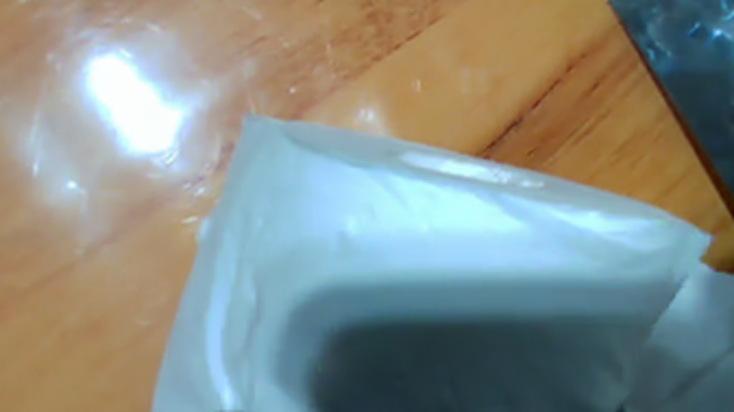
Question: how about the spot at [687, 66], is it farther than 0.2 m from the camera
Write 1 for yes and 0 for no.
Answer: 1

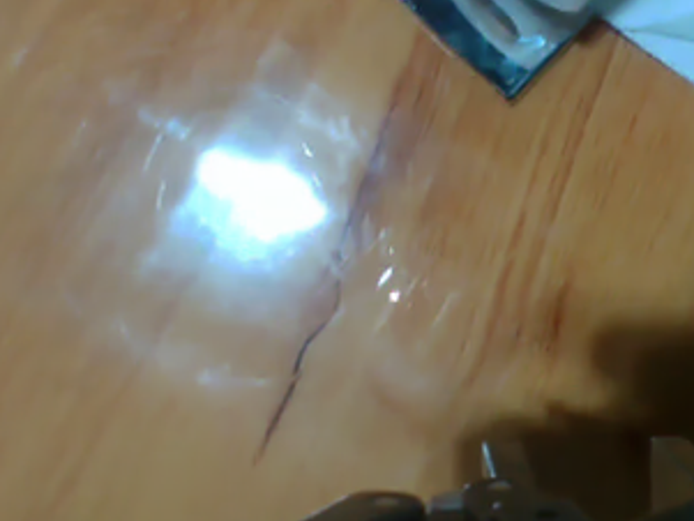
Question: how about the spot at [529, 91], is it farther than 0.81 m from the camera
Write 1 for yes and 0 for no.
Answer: 0

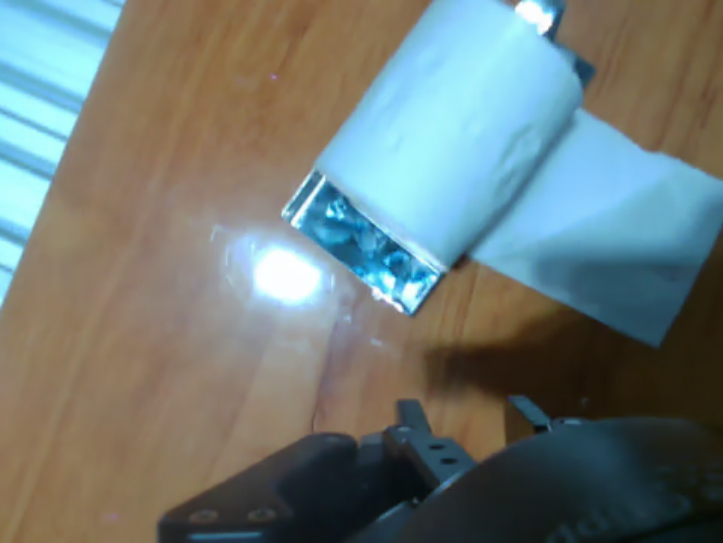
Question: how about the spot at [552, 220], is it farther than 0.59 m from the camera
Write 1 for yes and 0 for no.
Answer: 0

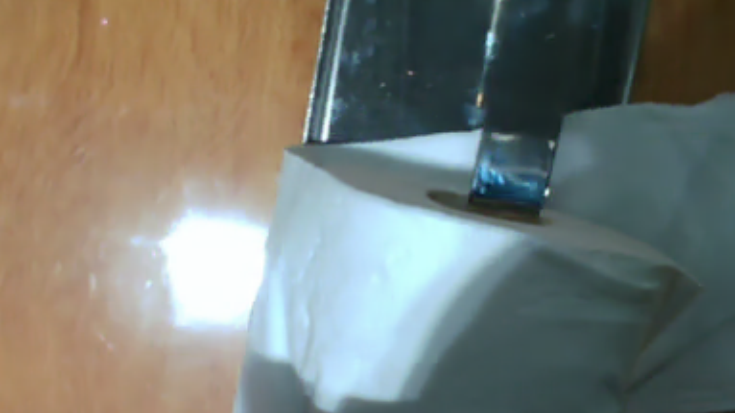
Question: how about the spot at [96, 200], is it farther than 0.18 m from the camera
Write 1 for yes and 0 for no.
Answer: 1

